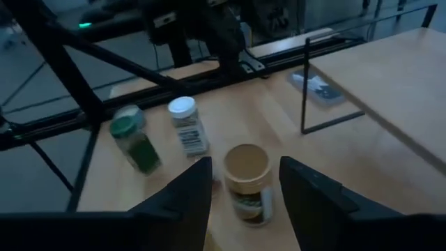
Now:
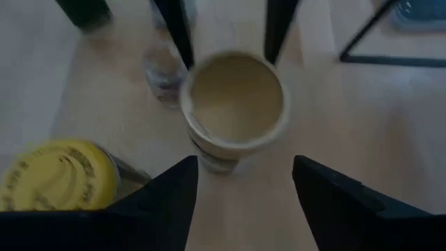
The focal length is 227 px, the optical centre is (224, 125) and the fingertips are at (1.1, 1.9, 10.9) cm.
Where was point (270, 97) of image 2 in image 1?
[261, 157]
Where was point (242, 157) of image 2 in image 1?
[260, 187]
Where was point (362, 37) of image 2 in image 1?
[303, 117]
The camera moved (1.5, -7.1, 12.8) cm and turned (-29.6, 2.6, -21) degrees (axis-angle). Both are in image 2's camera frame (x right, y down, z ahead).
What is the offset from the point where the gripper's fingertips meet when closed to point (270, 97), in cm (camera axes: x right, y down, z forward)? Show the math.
In image 1: (261, 157)
Lens distortion: small
With the camera's turn undone = (261, 157) rotated by (29.6, -2.6, 21) degrees = (260, 49)
Disparity in y = 49 - 97 = -48 px
Pixels from centre = 49 - 125 = -76 px
Depth = (focal length × move down - pixels from centre × move ahead) / disparity = (227 × (-7.1) - (-76) × 12.8) / (-48) = (-1611.7 - (-972.8)) / (-48) = -638.9 / (-48) = 13.3 cm
Right of the camera = (x - centre x) × depth / focal length = (270 - 224) × 13.3 / 227 = 2.7 cm
Down from the camera = (y - centre y) × depth / focal length = (97 - 125) × 13.3 / 227 = -1.6 cm
Offset = (right, down, depth) - fingertips = (2.7, -1.6, 13.3) - (1.1, 1.9, 10.9) = (1.6, -3.5, 2.4) cm
Between the fingers? no
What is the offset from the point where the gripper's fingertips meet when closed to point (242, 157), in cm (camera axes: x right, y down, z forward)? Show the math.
In image 1: (260, 187)
Lens distortion: small
With the camera's turn undone = (260, 187) rotated by (29.6, -2.6, 21) degrees = (246, 77)
Disparity in y = 77 - 157 = -80 px
Pixels from centre = 77 - 125 = -48 px
Depth = (focal length × move down - pixels from centre × move ahead) / disparity = (227 × (-7.1) - (-48) × 12.8) / (-80) = (-1611.7 - (-614.4)) / (-80) = -997.3 / (-80) = 12.5 cm
Right of the camera = (x - centre x) × depth / focal length = (242 - 224) × 12.5 / 227 = 1.0 cm
Down from the camera = (y - centre y) × depth / focal length = (157 - 125) × 12.5 / 227 = 1.8 cm
Offset = (right, down, depth) - fingertips = (1.0, 1.8, 12.5) - (1.1, 1.9, 10.9) = (-0.1, -0.1, 1.6) cm
Between the fingers? maybe
